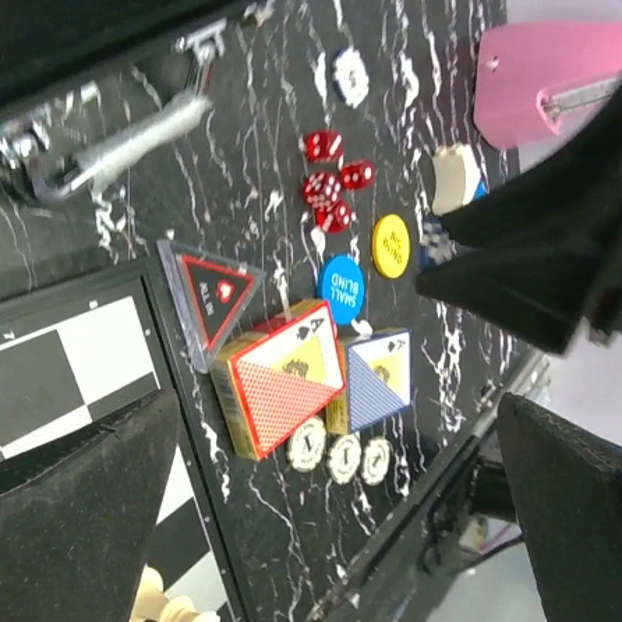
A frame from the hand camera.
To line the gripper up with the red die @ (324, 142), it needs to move 12 millimetres left.
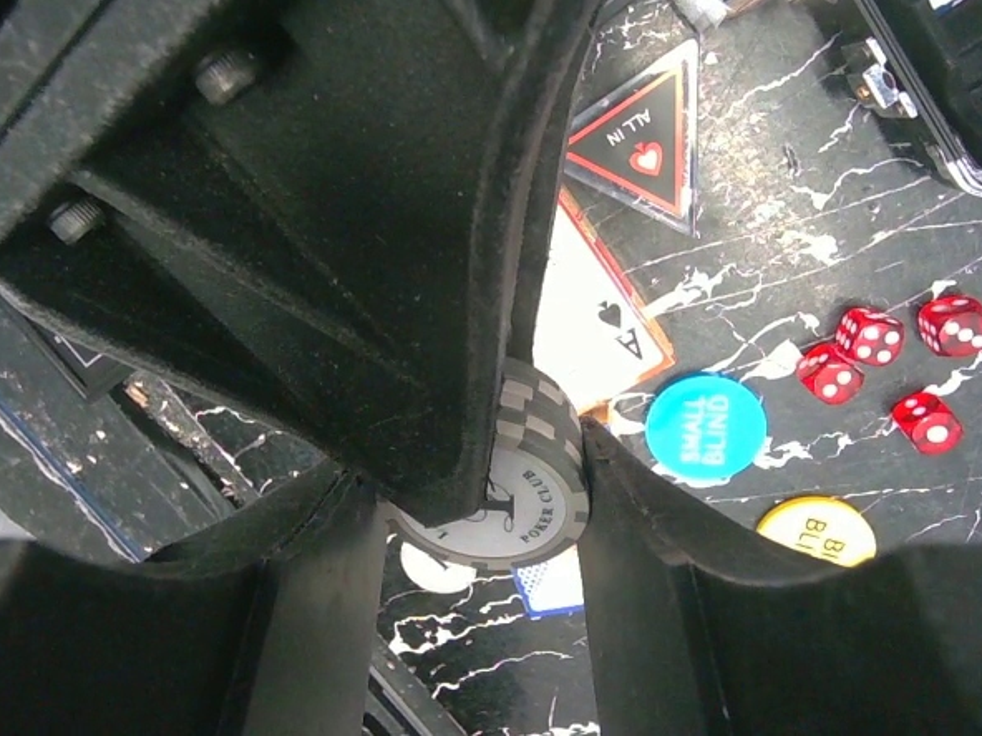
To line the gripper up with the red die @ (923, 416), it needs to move 168 millimetres right.
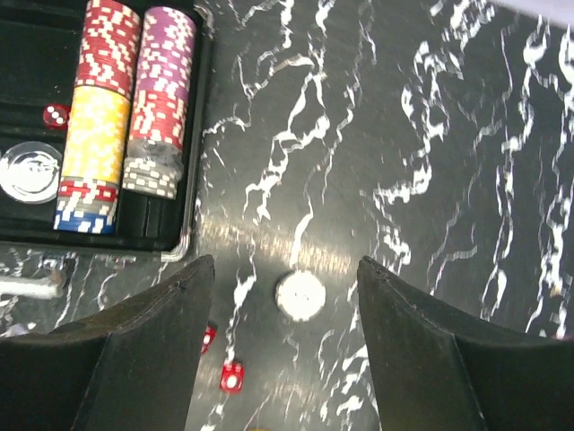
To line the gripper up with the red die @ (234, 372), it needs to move 41 millimetres left.
